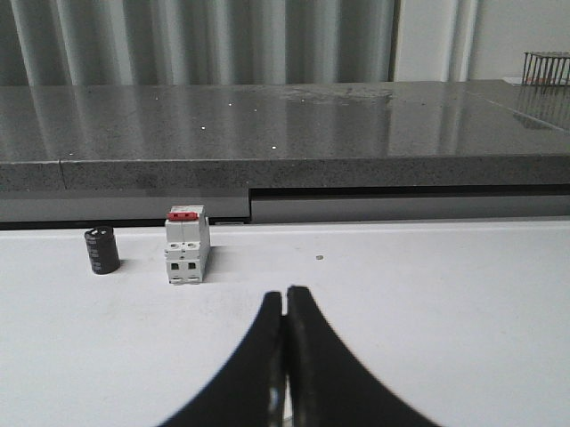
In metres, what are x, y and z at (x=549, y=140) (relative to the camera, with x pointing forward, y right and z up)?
(0.608, 0.368, 0.086)

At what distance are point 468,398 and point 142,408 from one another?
0.24 metres

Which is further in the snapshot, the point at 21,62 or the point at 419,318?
the point at 21,62

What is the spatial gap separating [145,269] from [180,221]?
0.271 ft

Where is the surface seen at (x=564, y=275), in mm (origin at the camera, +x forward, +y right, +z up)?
(474, 302, -77)

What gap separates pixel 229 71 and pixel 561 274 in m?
0.79

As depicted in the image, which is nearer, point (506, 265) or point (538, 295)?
point (538, 295)

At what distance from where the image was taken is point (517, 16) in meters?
1.06

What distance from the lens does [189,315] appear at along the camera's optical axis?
0.42 metres

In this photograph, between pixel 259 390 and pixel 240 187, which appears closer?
pixel 259 390

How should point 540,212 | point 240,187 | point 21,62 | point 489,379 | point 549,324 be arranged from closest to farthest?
point 489,379
point 549,324
point 240,187
point 540,212
point 21,62

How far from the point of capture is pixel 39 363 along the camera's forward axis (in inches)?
14.35

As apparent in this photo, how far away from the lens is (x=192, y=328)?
40.1 centimetres

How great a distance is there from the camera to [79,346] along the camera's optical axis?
1.256 feet

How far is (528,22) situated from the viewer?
1.06 meters

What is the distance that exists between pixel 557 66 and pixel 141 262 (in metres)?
1.04

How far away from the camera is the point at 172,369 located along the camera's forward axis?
0.36m

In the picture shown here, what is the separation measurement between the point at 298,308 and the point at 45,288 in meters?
0.45

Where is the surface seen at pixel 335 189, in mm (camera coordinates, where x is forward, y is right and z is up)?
(593, 72, 18)

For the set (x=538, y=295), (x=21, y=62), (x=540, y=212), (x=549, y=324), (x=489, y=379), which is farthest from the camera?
(x=21, y=62)

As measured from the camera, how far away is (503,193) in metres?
0.59

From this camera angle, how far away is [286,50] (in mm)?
997

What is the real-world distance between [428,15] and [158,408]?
1020 mm
